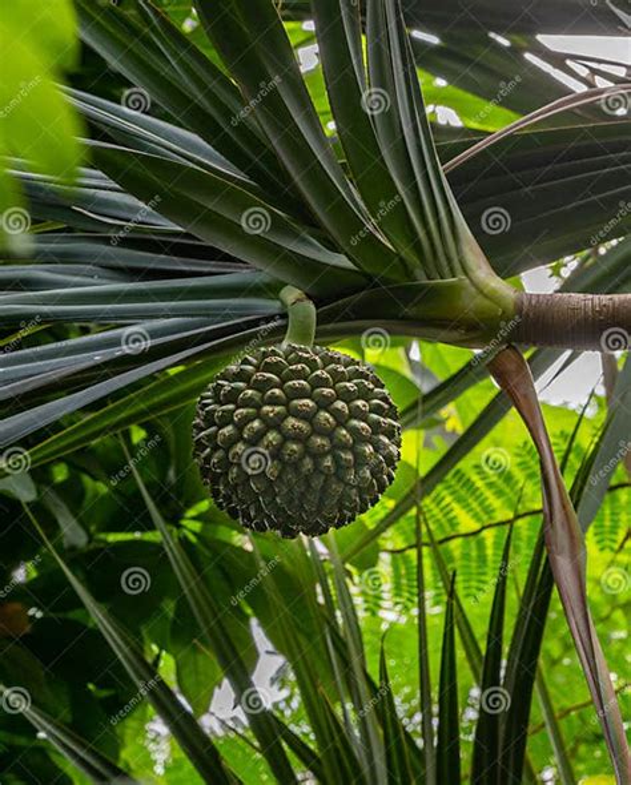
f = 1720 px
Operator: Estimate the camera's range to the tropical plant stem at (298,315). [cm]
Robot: The camera is 144.7cm from the tropical plant stem at (298,315).
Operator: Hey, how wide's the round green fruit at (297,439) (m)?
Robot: Best guess: 0.177m.
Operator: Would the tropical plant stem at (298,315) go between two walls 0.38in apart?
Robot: No.
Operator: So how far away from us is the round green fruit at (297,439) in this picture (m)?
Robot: Maybe 1.497m.
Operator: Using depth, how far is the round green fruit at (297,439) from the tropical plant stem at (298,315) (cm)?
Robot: About 11.7cm, straight-line.
